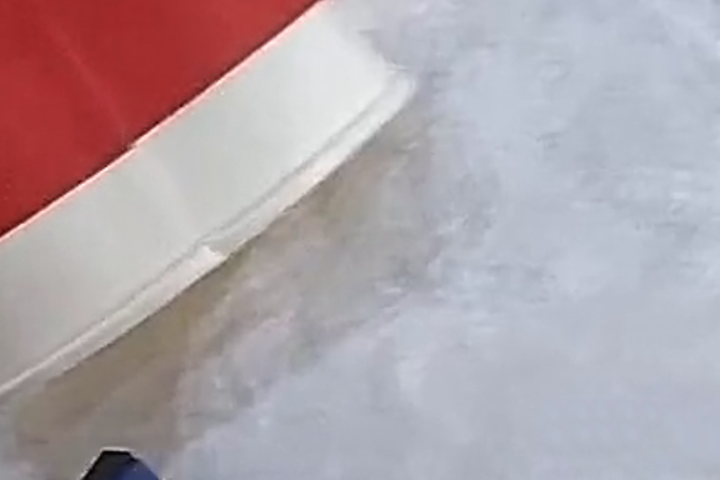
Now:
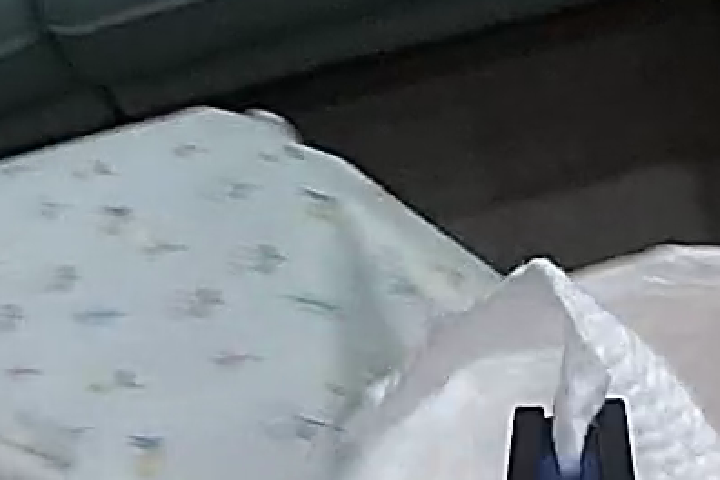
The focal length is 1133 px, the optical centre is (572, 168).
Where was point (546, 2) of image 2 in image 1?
out of view
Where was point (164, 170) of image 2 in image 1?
out of view
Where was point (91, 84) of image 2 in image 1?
out of view
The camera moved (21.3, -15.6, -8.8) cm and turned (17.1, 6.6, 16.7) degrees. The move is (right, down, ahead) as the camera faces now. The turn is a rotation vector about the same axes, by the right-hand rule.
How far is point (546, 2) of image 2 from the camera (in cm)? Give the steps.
Match in image 1: out of view, so can't triangulate
Estimated depth ≈ 99.0 cm
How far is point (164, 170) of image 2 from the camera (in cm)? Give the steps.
Match in image 1: out of view, so can't triangulate
Estimated depth ≈ 48.9 cm
